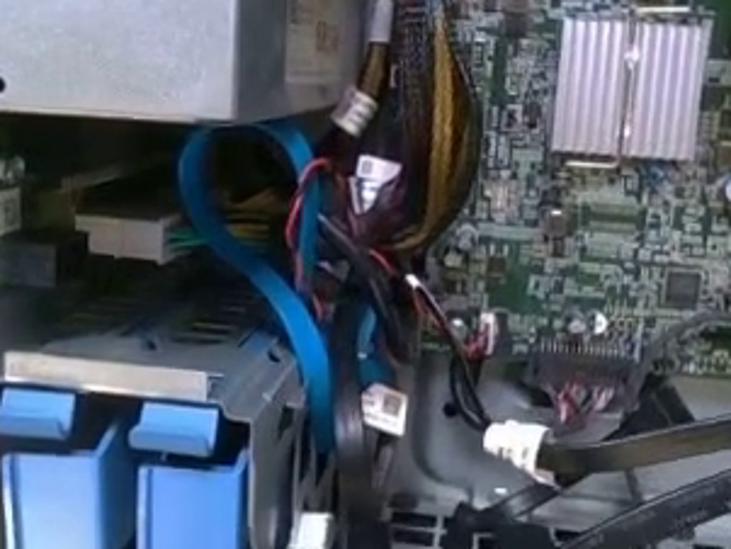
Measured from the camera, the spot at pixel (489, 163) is 30.9 cm away.
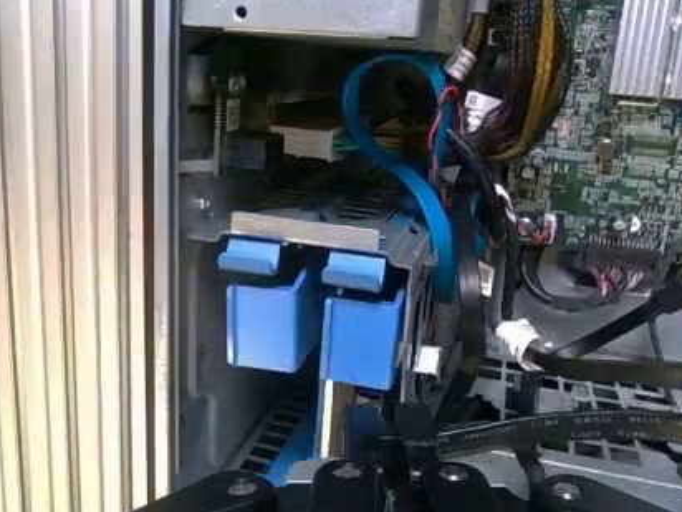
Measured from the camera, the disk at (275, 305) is 19.2 cm away.
